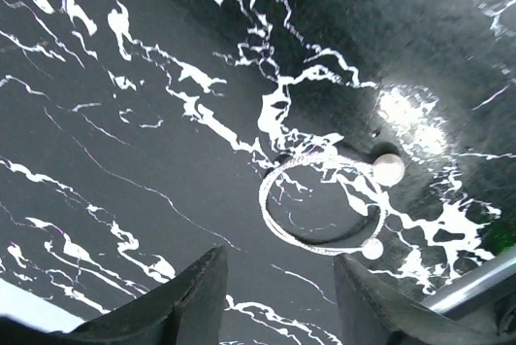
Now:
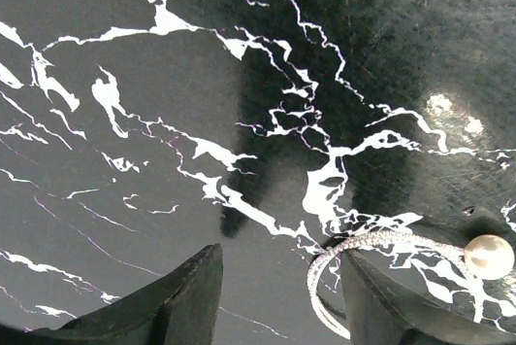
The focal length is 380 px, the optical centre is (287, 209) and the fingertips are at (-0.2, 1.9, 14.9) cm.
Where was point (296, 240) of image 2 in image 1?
[252, 155]
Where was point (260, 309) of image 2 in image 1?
[220, 221]
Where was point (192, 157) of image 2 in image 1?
[178, 79]
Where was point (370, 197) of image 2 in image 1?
[306, 119]
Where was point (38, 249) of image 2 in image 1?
[38, 158]
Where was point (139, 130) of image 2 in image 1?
[140, 54]
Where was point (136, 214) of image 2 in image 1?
[128, 127]
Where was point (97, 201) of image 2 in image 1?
[97, 114]
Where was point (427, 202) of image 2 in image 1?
[346, 125]
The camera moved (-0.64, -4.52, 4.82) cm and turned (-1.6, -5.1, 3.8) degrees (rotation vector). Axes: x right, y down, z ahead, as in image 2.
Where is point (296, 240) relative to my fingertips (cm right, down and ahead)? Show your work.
In image 1: (252, 155)
Lens distortion: small
With the camera's turn undone = (252, 155) rotated by (1.6, 5.1, -3.8) degrees = (282, 146)
Parallax in y = 146 − 240 = -94 px
Pixels from centre = 146 − 209 = -63 px
Depth = (focal length × move down − pixels from centre × move ahead) ÷ parallax = (380 × (-4.52) − (-63) × 4.82) ÷ (-94) = (-1717.6 − (-303.66)) ÷ (-94) = -1413.94 ÷ (-94) = 15.0 cm
Right of the camera = (x − centre x) × depth ÷ focal length = (296 − 287) × 15.0 ÷ 380 = 0.4 cm
Down from the camera = (y − centre y) × depth ÷ focal length = (240 − 209) × 15.0 ÷ 380 = 1.2 cm
From the fingertips = (right, down, depth) − fingertips = (0.4, 1.2, 15.0) − (-0.2, 1.9, 14.9) = (0.6, -0.7, 0.1) cm
Between the fingers? maybe
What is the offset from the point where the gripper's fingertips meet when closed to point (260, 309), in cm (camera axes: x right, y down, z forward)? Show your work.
In image 1: (220, 221)
Lens distortion: small
With the camera's turn undone = (220, 221) rotated by (1.6, 5.1, -3.8) degrees = (255, 214)
Parallax in y = 214 − 309 = -95 px
Pixels from centre = 214 − 209 = 5 px
Depth = (focal length × move down − pixels from centre × move ahead) ÷ parallax = (380 × (-4.52) − 5 × 4.82) ÷ (-95) = (-1717.6 − 24.1) ÷ (-95) = -1741.7 ÷ (-95) = 18.3 cm
Right of the camera = (x − centre x) × depth ÷ focal length = (260 − 287) × 18.3 ÷ 380 = -1.3 cm
Down from the camera = (y − centre y) × depth ÷ focal length = (309 − 209) × 18.3 ÷ 380 = 4.8 cm
From the fingertips = (right, down, depth) − fingertips = (-1.3, 4.8, 18.3) − (-0.2, 1.9, 14.9) = (-1.1, 2.9, 3.4) cm
Between the fingers? no
